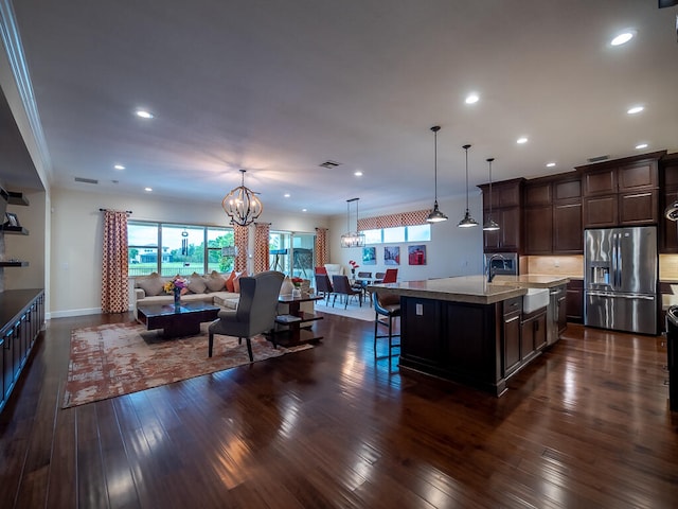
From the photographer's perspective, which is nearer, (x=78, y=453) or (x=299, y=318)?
(x=78, y=453)

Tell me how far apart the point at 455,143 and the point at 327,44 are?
2.68 meters

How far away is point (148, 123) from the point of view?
3.68 m

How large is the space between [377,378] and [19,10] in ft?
13.2

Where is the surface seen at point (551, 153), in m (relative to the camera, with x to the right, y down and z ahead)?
(3.27, -1.56, 4.82)

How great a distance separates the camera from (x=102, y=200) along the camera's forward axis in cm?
744

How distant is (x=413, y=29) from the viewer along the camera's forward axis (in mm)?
2184

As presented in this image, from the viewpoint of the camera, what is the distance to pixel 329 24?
7.06ft

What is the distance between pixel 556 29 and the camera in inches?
86.4

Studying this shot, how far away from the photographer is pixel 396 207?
959 centimetres

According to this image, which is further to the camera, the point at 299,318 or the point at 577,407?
the point at 299,318

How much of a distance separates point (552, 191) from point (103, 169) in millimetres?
8488

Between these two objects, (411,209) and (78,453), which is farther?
(411,209)

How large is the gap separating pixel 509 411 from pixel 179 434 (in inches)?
103

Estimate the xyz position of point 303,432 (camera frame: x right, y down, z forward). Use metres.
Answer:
(-0.26, 1.32, 2.32)

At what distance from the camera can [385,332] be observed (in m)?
5.41

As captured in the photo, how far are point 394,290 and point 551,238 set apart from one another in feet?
15.0

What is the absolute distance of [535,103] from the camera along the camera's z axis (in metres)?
3.23

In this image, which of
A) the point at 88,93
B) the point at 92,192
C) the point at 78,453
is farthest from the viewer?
the point at 92,192

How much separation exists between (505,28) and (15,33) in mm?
3436

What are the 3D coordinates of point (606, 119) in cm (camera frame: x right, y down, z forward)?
(309, -156, 362)

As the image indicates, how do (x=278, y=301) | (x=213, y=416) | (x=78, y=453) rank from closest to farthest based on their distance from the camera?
(x=78, y=453), (x=213, y=416), (x=278, y=301)

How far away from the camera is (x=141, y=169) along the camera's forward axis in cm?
555
